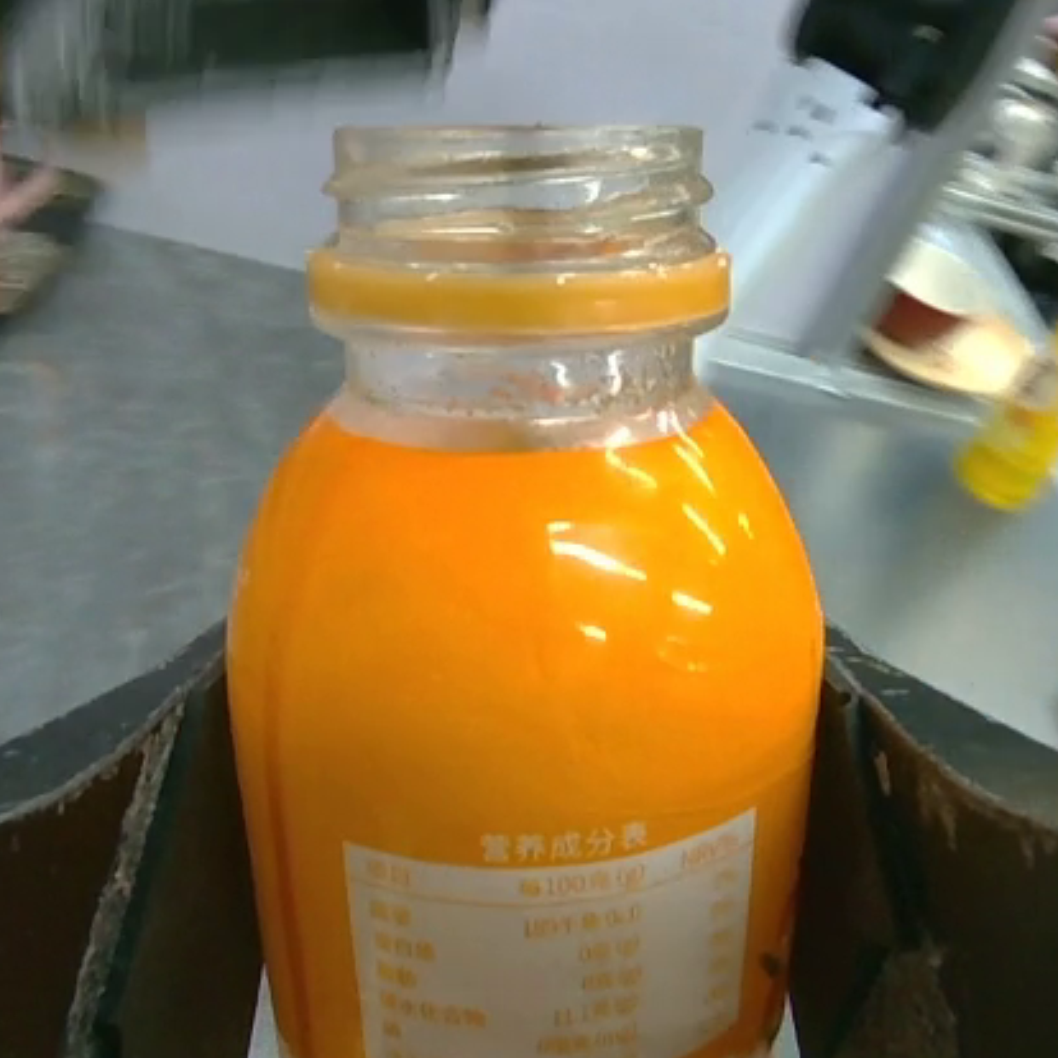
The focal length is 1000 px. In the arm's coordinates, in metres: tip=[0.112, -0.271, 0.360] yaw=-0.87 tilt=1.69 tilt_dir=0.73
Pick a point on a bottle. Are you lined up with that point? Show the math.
Bottle: at (527, 629)
Spot straight below the gripper: below the image
Gap right in the image ≈ -0.012 m
Gap up in the image ≈ -0.045 m (measured in the arm's xy plane; from this camera angle, the point appears above the landing spot)
Image right, in the arm's axes = (cos(yaw), sin(yaw)) = (cos(-0.87), sin(-0.87)) = (0.645, -0.764)
Image up, in the arm's axes = (-sin(yaw), cos(yaw)) = (0.764, 0.645)
Move = gap right × image right + gap up × image up = -0.012 × (0.645, -0.764) + (-0.045) × (0.764, 0.645) = (-0.042, -0.020) m
New position = tip + move = (0.112, -0.271) + (-0.042, -0.020) = (0.070, -0.291) m
Distance to move = √((-0.042)² + (-0.020)²) = 0.047 m
Lined up (within 0.02 m)? 0.047 ≥ 0.02, so no
